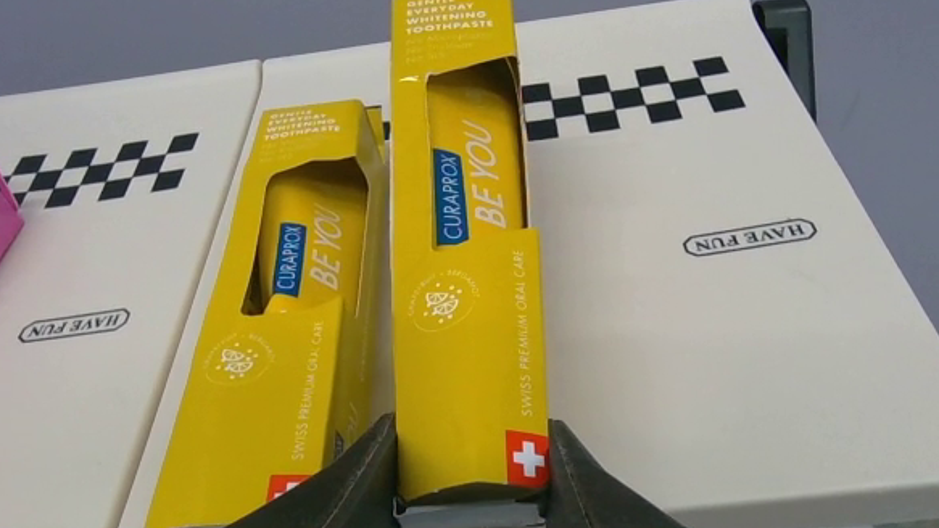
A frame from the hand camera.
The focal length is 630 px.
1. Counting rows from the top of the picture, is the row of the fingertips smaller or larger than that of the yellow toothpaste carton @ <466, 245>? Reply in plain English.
The row number is larger for the fingertips.
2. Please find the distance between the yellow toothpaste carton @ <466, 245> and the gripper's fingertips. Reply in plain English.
Something like 45 mm.
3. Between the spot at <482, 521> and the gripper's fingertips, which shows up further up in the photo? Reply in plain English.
In the photo, the gripper's fingertips appear further up.
